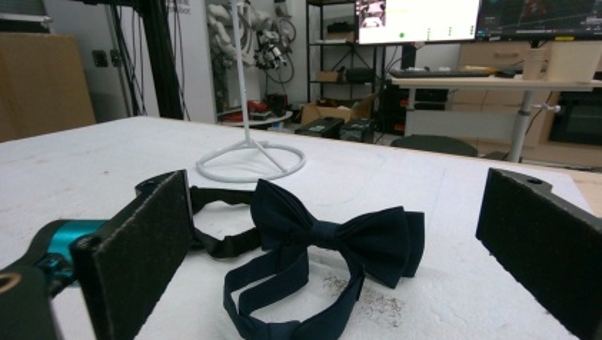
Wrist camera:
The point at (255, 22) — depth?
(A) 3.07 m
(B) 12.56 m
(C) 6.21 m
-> A
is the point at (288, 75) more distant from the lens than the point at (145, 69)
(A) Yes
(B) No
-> A
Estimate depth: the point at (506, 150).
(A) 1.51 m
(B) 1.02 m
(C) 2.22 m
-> C
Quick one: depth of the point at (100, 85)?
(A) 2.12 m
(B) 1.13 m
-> A
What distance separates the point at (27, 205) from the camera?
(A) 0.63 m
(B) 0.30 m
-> B
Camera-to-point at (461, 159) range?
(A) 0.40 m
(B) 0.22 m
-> A
